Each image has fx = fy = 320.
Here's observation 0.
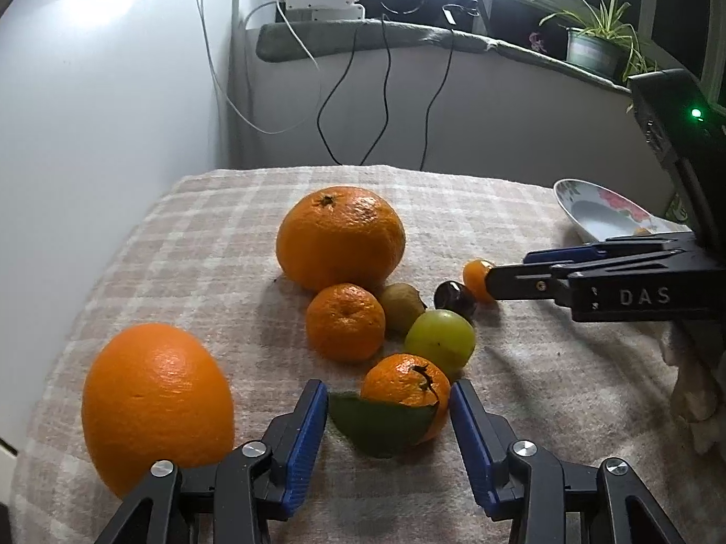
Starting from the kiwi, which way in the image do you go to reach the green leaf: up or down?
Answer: down
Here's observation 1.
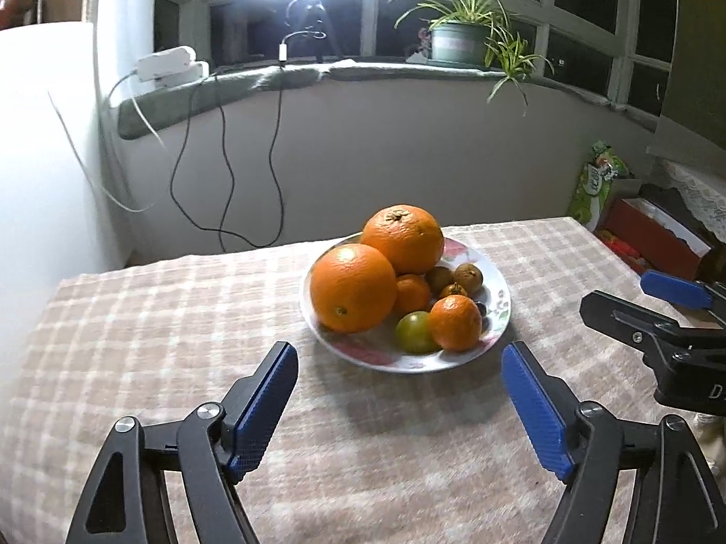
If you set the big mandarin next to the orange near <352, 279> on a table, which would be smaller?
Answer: the big mandarin
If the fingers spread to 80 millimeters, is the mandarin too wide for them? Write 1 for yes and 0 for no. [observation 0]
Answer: 0
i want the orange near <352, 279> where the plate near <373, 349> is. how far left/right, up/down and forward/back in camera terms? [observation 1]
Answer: 11 millimeters to the right, 52 millimeters down, 16 millimeters forward
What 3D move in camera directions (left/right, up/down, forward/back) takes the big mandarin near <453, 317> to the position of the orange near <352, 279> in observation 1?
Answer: 66 millimeters to the left, 25 millimeters up, 0 millimeters back
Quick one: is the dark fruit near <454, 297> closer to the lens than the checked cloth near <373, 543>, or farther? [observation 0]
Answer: farther
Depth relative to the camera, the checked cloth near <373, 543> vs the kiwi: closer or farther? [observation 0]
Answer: closer
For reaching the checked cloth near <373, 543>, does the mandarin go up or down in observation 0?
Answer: down
